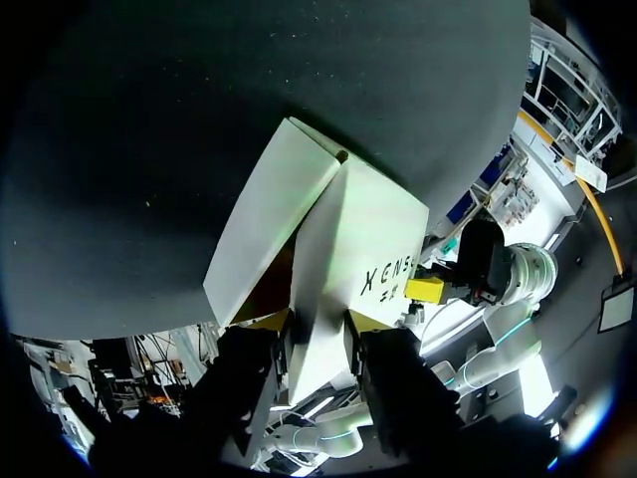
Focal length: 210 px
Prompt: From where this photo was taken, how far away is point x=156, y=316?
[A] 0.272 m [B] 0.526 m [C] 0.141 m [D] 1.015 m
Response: [C]

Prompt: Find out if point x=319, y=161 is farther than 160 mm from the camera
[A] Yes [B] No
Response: [B]

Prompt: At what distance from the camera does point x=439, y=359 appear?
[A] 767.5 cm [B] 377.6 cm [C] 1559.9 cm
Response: [B]

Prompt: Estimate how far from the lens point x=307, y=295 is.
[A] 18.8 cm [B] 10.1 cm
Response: [B]

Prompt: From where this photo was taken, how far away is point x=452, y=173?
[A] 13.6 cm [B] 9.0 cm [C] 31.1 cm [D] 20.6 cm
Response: [C]

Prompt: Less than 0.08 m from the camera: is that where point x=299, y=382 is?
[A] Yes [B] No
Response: [B]

